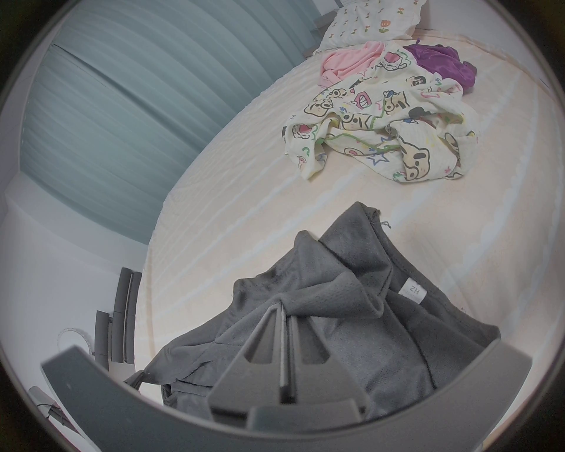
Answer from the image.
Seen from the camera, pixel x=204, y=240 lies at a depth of 33.9cm.
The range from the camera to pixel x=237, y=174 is 37.9cm.
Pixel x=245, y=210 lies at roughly 28.5cm from the camera.
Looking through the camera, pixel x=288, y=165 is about 26.7cm away.
